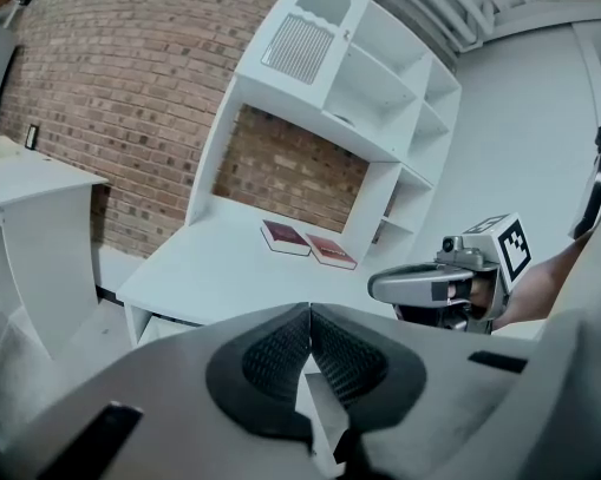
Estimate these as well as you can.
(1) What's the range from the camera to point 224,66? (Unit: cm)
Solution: 57.4cm from the camera.
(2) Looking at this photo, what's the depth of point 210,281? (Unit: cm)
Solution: Point 210,281 sits about 36.8cm away.
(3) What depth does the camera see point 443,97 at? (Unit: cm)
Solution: 67.2cm.
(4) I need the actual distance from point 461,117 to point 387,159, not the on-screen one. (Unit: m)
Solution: About 0.988m.
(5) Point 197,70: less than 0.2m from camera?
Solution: no
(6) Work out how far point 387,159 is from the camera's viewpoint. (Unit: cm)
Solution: It's 69.9cm away.
